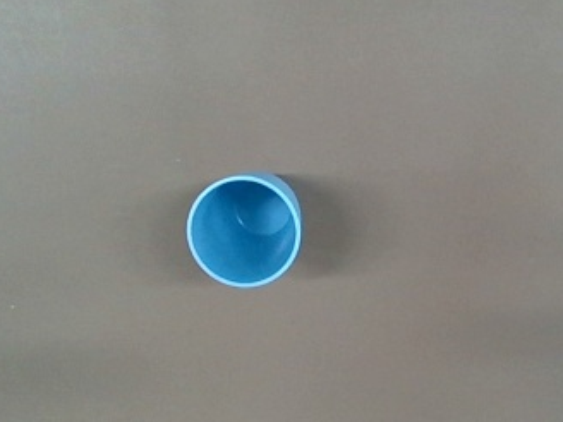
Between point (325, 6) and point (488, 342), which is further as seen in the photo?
point (488, 342)

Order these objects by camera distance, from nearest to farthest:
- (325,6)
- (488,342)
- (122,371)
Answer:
(325,6) < (488,342) < (122,371)

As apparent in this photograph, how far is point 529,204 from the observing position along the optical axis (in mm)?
540

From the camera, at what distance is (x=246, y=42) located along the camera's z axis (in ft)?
1.78

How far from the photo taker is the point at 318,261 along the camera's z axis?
56.9 centimetres

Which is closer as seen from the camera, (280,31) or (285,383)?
(280,31)

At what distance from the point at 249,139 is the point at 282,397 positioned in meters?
0.23

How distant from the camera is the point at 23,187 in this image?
584 millimetres

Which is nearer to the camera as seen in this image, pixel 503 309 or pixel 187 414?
pixel 503 309

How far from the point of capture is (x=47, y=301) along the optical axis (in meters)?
0.60

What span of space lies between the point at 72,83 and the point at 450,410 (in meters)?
0.43

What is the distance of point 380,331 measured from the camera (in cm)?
57.4

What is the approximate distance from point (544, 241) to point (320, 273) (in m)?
0.19

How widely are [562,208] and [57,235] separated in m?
0.43

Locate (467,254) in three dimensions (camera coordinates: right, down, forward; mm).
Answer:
(159, 37, 554)

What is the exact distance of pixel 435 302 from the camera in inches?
22.23

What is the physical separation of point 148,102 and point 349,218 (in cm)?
19.1

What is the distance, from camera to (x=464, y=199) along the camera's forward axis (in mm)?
545

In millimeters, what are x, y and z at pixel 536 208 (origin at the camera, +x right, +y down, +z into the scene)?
(213, -2, 540)

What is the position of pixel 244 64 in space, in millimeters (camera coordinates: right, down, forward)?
(-29, -118, 545)

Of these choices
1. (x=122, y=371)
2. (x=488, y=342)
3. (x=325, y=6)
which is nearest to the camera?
(x=325, y=6)

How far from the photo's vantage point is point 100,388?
613 mm

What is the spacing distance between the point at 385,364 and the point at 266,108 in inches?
9.62
